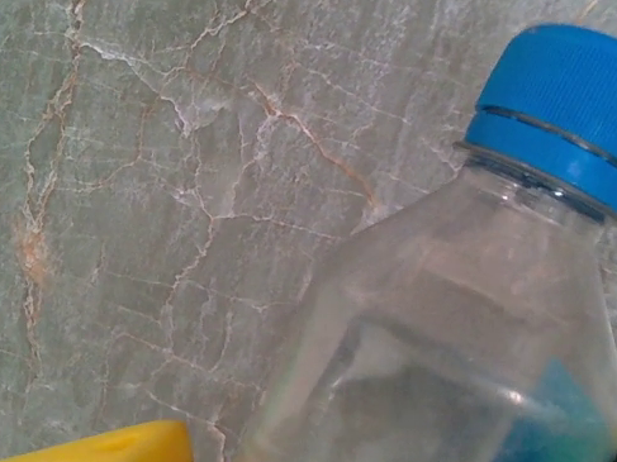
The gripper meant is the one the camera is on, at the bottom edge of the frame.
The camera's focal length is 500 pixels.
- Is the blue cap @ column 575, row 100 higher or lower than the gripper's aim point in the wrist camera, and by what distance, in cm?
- up: 6.2 cm
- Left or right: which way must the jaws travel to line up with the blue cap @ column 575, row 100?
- right
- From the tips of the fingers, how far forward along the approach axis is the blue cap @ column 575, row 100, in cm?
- about 0.6 cm
